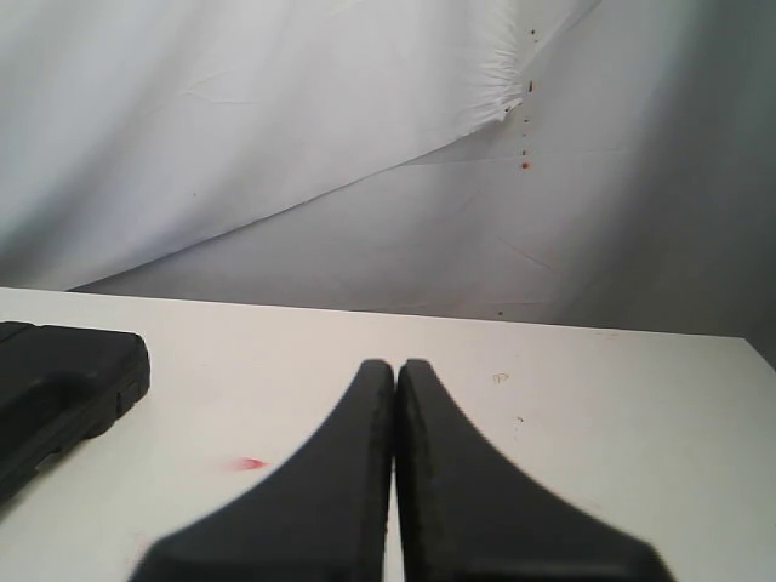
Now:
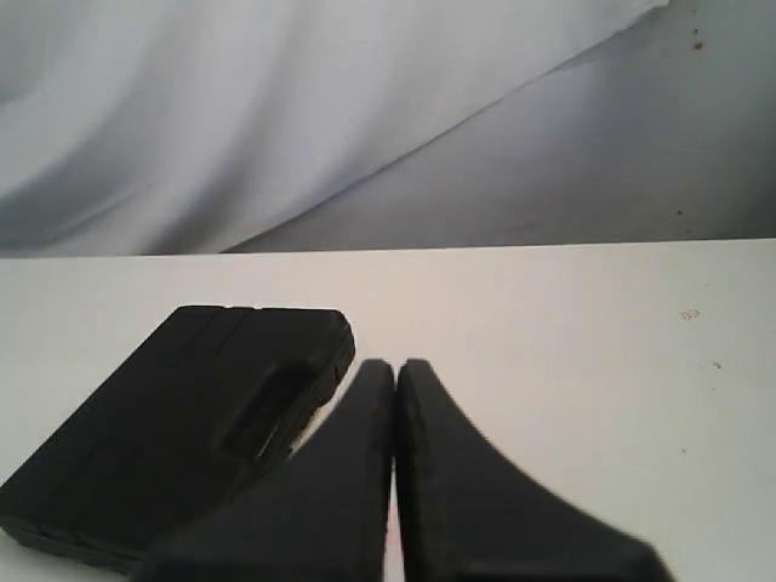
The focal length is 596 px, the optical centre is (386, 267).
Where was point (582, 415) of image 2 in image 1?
hidden
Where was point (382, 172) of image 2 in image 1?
[229, 236]
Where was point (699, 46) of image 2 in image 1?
[525, 166]
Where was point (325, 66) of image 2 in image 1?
[186, 118]
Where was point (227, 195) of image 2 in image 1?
[49, 236]
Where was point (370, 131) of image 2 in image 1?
[222, 191]
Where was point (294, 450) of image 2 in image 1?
[41, 479]
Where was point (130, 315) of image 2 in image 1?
out of view
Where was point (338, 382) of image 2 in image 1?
[121, 413]
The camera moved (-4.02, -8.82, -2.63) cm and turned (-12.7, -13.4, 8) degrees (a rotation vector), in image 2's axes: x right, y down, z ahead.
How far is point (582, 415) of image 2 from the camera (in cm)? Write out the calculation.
Same point in image 1: hidden, so can't triangulate
Estimated depth: about 49.9 cm
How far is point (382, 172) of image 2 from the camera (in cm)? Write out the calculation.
Same point in image 1: (229, 236)
Lens distortion: small
Corrected for the turn = (229, 236) rotated by (12.7, 13.4, -8) degrees = (357, 116)
Parallax in y = 116 - 172 = -56 px
Pixels from centre = 116 - 267 = -151 px
Depth = (focal length * move down - pixels from centre * move ahead) / parallax = (596 * (-8.82) - (-151) * (-2.63)) / (-56) = (-5256.72 - 397.13) / (-56) = -5653.85 / (-56) = 101.0 cm
